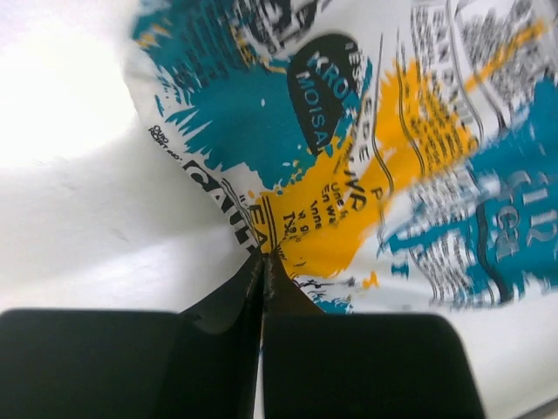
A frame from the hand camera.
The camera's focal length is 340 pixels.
- Depth check: which is nearer the camera, the printed fabric near 366,157 or the spot at pixel 185,39?
- the spot at pixel 185,39
- camera to the spot at pixel 253,400 longer than camera to the spot at pixel 256,54? Return a boolean.
- false
- How far is the spot at pixel 253,400 away from the printed fabric near 366,157 in mm?
- 128 millimetres
- Check if the spot at pixel 509,82 is closer to camera than the spot at pixel 57,13. Return a boolean.
- false
- What's the distance to the spot at pixel 223,152 from the camera position in mm?
- 152 millimetres
